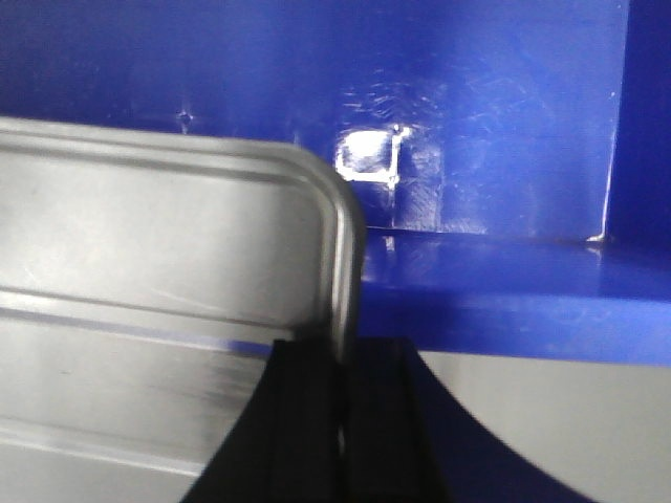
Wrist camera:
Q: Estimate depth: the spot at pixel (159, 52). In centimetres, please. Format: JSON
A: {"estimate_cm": 29.5}
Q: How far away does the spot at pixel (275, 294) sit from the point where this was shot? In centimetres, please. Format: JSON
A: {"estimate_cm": 12.3}
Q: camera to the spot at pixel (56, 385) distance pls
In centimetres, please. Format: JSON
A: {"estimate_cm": 15.1}
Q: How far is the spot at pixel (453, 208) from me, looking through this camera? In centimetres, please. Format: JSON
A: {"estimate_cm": 28.9}
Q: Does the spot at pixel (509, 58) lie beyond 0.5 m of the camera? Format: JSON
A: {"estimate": false}
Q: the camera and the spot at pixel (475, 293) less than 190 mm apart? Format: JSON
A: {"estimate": true}
